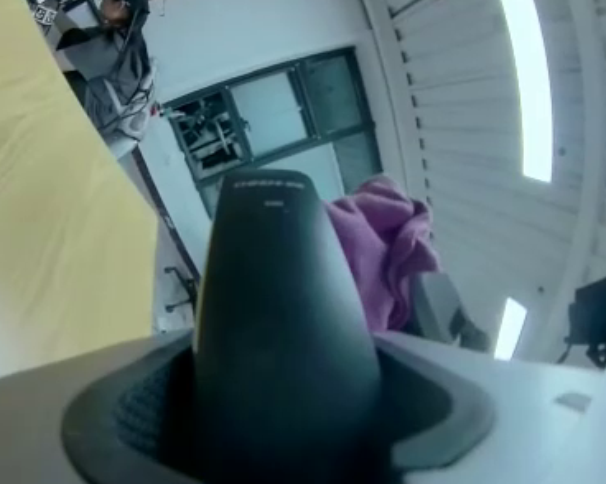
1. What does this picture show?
A tilted, wide-angle view of a dark gripper near a bunched purple cloth, in a room with windows and bright ceiling lights.
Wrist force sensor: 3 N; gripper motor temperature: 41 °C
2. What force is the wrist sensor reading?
3 N
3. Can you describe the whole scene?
The camera looks past a dark, tapered gripper part in an indoor room that appears tilted. A crumpled purple cloth is just behind the gripper, and a large yellow surface fills the left side. In the background are dark-framed windows, pale walls and a ribbed ceiling with bright lights.
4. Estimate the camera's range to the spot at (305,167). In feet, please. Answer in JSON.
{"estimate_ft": 9.1}
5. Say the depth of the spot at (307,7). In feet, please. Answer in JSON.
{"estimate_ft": 5.9}
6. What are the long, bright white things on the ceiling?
Ceiling lights
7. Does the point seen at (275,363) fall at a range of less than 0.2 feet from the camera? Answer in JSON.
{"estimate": false}
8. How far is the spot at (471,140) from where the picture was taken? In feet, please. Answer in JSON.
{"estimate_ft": 6.2}
